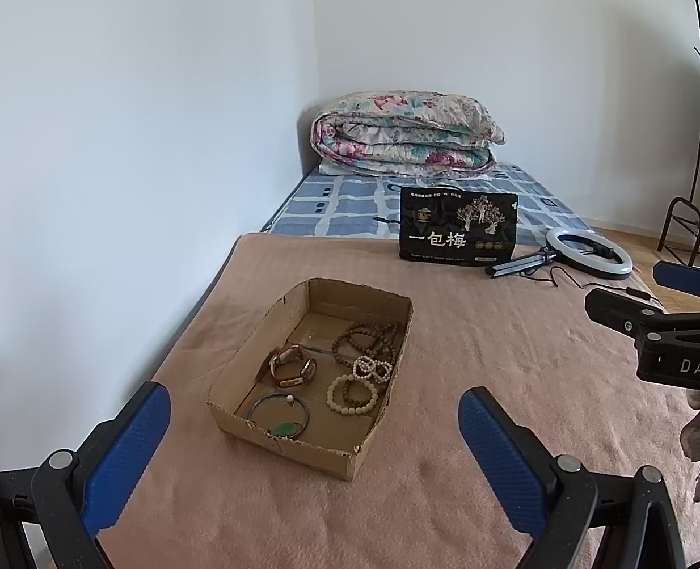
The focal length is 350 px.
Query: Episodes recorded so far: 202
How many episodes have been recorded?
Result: So far, 202 episodes have been recorded.
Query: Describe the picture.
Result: A shallow cardboard box of bracelets and beads sits on a bed with a pinkish-brown blanket, with a black package, a ring-shaped lamp and a folded quilt behind it and blue-padded gripper fingers in front.
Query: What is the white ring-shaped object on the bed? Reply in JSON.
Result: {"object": "ring light"}
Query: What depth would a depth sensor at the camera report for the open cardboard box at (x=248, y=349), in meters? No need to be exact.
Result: 0.40 meters
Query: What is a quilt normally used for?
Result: Keeping warm in bed
